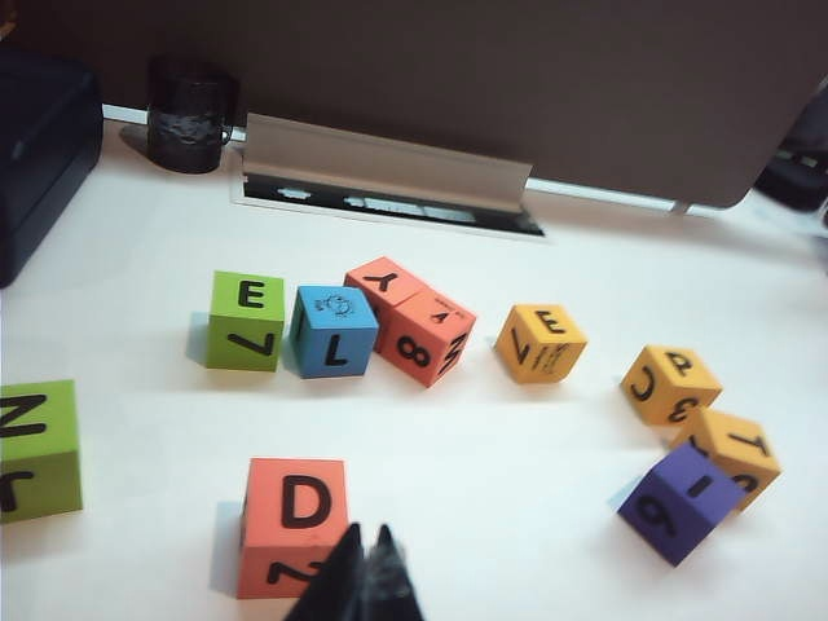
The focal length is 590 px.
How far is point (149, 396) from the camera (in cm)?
38.7
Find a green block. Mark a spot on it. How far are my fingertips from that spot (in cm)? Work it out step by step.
Where the fingertips would meet: pixel (367, 547), depth ≈ 9.5 cm
Green block: pixel (35, 446), depth ≈ 28.3 cm
Forward = object depth − fingertip depth = 28.3 − 9.5 = 18.8 cm
Right of the fingertips ≈ -17.8 cm
Down from the fingertips ≈ 2.7 cm
Straight-line distance = √(forward² + right² + down²) = √(18.8² + (-17.8)² + 2.7²) = 26.0 cm
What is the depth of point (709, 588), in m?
0.391
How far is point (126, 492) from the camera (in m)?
0.332
